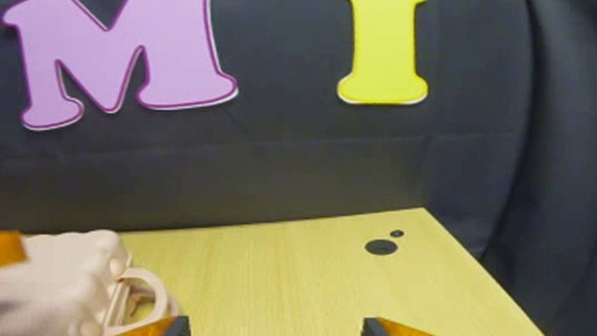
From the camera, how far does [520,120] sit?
65.6 centimetres

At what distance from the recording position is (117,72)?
0.48 meters

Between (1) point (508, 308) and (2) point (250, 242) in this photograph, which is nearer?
(1) point (508, 308)

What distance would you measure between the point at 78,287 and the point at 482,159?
748 millimetres

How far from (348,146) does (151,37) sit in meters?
0.39

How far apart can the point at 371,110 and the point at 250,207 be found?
298mm

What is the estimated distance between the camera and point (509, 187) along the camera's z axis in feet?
2.39

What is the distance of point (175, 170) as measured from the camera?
580mm

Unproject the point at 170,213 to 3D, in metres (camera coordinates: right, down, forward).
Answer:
(-0.240, 0.095, 0.629)

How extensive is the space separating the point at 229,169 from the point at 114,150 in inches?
7.91

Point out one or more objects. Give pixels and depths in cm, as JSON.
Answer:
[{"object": "table", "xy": [287, 297], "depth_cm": 48.1}]

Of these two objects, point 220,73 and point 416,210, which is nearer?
point 220,73

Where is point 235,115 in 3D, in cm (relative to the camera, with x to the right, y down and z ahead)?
(-9.8, -9.5, 55.2)

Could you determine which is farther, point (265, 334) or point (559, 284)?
point (559, 284)

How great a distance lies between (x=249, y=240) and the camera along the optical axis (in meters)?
0.64

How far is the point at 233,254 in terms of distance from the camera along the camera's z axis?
59.1 centimetres

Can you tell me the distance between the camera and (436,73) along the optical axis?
1.913 ft

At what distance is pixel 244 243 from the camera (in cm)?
62.5
